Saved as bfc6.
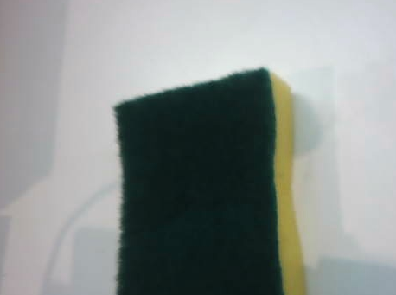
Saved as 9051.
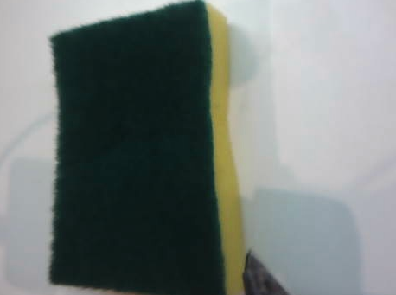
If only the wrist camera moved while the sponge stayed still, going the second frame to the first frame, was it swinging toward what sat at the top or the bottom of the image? the top
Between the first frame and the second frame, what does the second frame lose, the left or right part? left
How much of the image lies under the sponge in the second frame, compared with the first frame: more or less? more
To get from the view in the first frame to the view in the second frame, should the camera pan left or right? right
